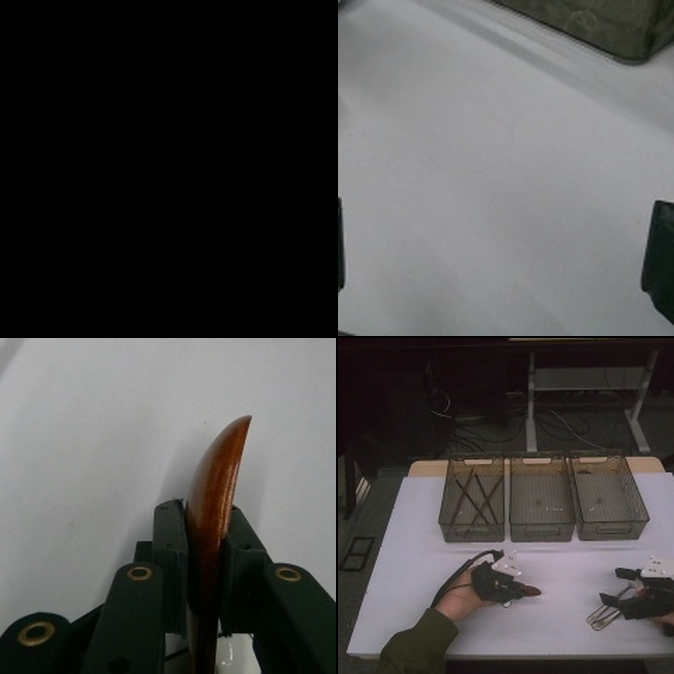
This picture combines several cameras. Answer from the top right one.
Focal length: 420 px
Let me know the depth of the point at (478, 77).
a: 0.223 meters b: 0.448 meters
a

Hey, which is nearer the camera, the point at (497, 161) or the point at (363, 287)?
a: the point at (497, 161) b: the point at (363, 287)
b

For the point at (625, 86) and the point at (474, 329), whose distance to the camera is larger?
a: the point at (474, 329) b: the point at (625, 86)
b

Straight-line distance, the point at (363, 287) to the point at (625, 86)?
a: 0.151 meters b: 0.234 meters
a

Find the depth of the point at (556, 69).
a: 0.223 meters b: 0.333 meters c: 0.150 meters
a

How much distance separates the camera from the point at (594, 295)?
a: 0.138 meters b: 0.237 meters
a

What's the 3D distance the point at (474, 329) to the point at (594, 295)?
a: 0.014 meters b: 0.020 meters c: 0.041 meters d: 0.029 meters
c

